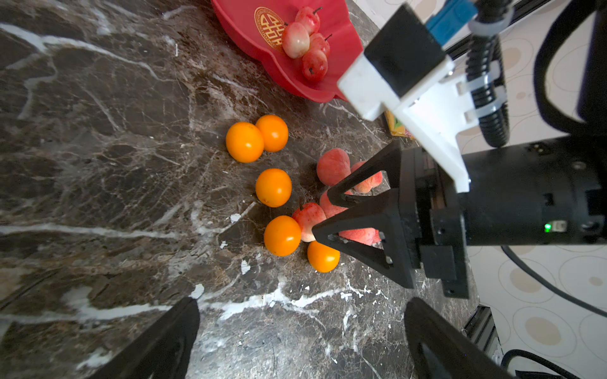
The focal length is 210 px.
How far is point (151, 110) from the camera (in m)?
0.160
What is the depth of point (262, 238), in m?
0.194
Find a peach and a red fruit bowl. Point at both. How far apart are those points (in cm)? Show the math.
Peach: pixel (332, 167), depth ≈ 23.7 cm
Red fruit bowl: pixel (251, 20), depth ≈ 25.3 cm
Gap in the image plane ≈ 19.0 cm
Depth gap = 25.3 - 23.7 = 1.6 cm
Distance = sqrt(gap in the image plane^2 + depth gap^2) = sqrt(19.0^2 + 1.6^2) = 19.1 cm
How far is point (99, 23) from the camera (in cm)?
15.2
